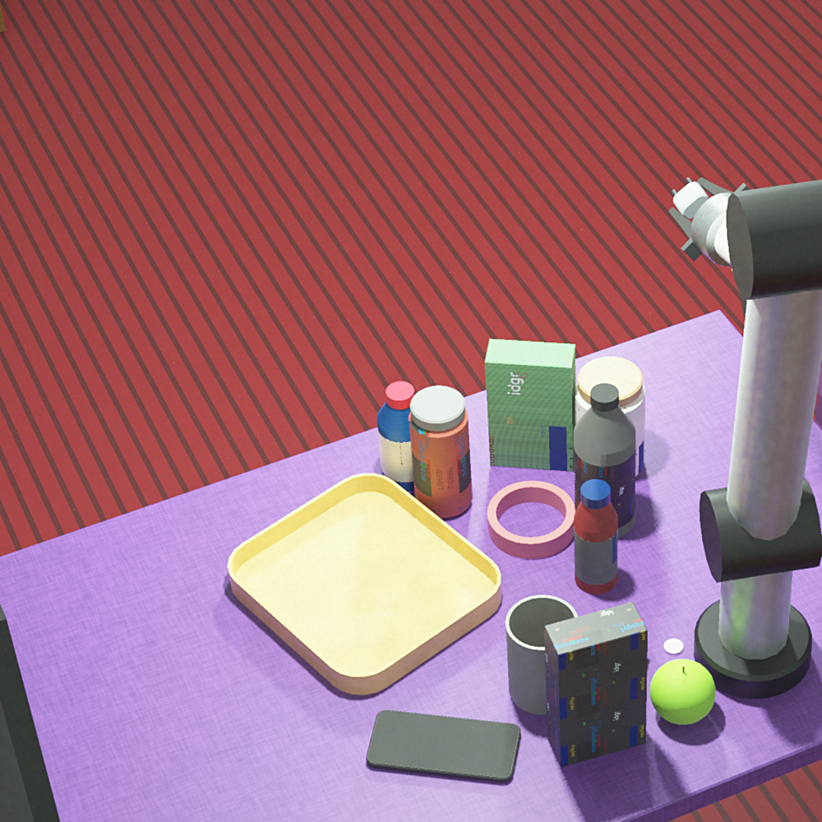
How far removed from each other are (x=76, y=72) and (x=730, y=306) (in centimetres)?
144.6

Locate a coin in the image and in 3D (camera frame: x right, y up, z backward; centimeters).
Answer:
(673, 646), at (26.8, -24.0, -237.5)

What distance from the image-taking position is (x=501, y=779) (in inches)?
88.90

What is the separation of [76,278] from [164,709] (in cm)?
189.3

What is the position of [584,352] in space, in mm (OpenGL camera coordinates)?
(292, 99, -3914)

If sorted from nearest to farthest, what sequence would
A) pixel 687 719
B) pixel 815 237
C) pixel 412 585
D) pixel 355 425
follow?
1. pixel 815 237
2. pixel 687 719
3. pixel 412 585
4. pixel 355 425

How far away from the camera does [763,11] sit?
181.89 inches

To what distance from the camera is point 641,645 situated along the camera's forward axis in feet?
7.170

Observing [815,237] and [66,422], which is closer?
[815,237]

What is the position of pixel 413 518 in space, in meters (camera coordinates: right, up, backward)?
(0.003, -0.117, -2.528)

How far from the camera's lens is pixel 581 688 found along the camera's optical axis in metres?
2.200

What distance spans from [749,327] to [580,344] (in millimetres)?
1932

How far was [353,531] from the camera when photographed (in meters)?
2.519

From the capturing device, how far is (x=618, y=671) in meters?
2.200

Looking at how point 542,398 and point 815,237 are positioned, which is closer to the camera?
point 815,237

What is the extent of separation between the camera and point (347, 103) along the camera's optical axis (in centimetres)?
447.7

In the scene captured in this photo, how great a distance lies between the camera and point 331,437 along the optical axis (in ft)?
12.461

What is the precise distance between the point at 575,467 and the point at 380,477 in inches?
8.89
